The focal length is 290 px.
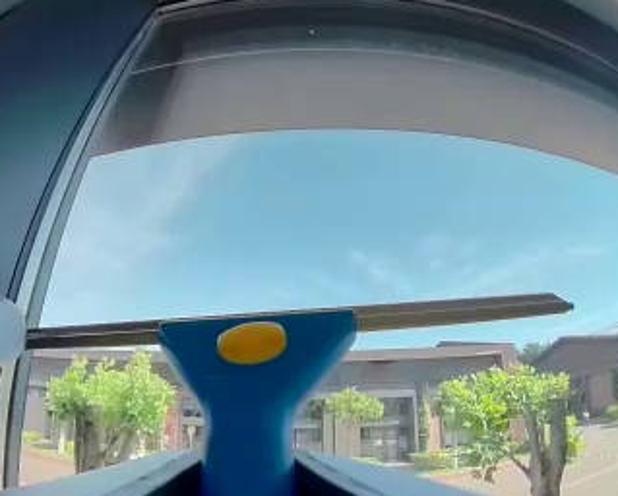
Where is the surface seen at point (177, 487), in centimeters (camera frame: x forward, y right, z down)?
(6.0, -3.6, 6.8)

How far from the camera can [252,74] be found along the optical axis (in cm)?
56.9

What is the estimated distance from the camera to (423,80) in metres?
0.628

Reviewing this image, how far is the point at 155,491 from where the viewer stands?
0.171ft

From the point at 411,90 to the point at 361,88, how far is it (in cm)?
11.5

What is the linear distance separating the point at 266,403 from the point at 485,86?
82.0 cm

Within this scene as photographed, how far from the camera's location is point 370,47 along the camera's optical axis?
1.897 ft

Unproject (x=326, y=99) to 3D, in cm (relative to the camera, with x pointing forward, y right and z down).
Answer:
(57.5, 4.0, -29.3)

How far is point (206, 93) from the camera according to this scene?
1.782 ft

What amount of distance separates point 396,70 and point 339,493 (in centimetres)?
73.3

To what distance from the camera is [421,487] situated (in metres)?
0.063

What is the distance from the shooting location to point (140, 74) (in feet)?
1.809

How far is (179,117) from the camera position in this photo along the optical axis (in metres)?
0.520

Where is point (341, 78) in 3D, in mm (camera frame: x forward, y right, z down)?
(607, 77, -358)

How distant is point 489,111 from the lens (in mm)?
651

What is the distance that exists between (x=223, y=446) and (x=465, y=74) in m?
0.808
